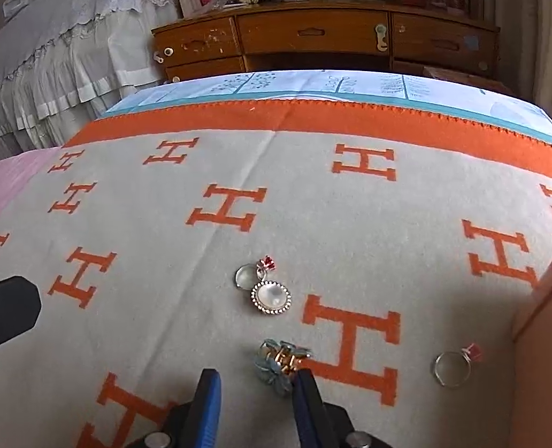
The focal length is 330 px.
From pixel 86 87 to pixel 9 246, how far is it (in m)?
1.24

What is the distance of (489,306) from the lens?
0.13 meters

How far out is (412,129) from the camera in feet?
0.88

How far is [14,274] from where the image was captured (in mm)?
204

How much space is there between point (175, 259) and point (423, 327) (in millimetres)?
138

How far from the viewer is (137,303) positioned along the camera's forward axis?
0.16 metres

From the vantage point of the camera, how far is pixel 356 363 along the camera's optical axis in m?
0.12

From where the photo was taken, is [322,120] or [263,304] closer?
[263,304]

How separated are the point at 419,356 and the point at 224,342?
87 millimetres

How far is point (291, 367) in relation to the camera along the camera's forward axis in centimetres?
11.8

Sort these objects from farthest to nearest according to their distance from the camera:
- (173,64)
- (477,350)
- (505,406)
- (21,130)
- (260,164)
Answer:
(21,130), (173,64), (260,164), (477,350), (505,406)

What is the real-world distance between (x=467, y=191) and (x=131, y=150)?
0.31 m

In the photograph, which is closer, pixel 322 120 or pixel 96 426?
pixel 96 426

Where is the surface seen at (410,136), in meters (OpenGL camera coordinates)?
(0.115, 0.080, -0.260)

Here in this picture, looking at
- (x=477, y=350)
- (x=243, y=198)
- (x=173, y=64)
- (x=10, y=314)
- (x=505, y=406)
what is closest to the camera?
(x=10, y=314)

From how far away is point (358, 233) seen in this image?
0.590ft

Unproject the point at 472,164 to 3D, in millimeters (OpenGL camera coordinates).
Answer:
(154, 55, -224)

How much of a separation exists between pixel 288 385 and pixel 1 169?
1.22 m

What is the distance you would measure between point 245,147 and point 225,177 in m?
0.04

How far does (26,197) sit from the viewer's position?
304 millimetres

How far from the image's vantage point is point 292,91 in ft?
1.22

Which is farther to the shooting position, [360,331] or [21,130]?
[21,130]

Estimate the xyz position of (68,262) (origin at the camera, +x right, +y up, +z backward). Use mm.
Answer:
(-148, -21, -199)
